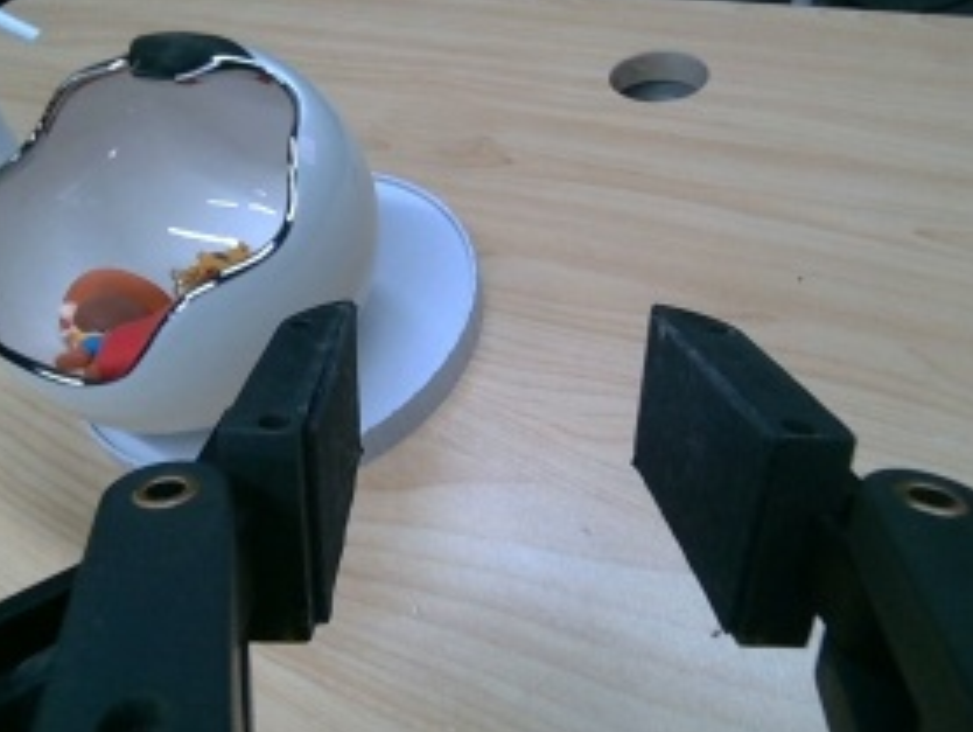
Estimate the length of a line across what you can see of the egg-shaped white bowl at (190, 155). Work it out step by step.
Real span ≈ 12.2 cm
Opposite edges: (7, 362), (324, 98)
Span in the image = √((324 - 7)² + (362 - 98)²) = 413 px
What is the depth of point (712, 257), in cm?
30.1
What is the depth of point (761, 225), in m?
0.308
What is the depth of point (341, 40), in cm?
47.8
